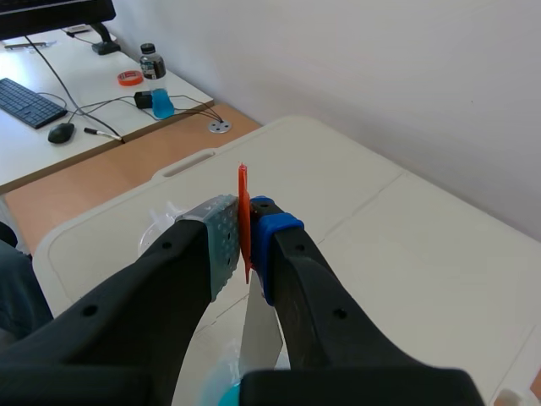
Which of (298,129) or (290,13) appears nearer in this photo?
(298,129)

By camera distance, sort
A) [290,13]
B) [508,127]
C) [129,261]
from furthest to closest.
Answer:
[290,13] > [508,127] > [129,261]

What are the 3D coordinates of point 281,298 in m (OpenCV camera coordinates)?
(0.002, 0.028, 0.095)

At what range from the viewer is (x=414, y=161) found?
2.350 ft

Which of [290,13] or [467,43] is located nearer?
[467,43]

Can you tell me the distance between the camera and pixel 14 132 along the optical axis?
1.029 m

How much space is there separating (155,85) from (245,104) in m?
0.289

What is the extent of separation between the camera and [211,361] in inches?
14.16

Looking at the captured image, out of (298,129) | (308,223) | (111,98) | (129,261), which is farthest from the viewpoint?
(111,98)

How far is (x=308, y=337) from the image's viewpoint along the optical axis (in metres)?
0.066

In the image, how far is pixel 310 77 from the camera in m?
0.816

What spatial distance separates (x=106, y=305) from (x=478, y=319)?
44.8cm

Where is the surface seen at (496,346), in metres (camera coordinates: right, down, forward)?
(0.252, 0.166, 0.372)

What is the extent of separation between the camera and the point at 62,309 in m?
0.397

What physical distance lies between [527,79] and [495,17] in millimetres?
106

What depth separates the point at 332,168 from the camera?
23.12 inches

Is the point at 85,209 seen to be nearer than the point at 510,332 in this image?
No

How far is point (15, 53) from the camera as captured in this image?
1440 millimetres

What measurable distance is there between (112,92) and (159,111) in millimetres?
265

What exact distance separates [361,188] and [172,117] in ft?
2.523

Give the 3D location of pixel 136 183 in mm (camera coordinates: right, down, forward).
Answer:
(-369, -46, 876)

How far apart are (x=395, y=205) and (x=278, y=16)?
0.558 m

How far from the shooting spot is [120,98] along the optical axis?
1.168 m
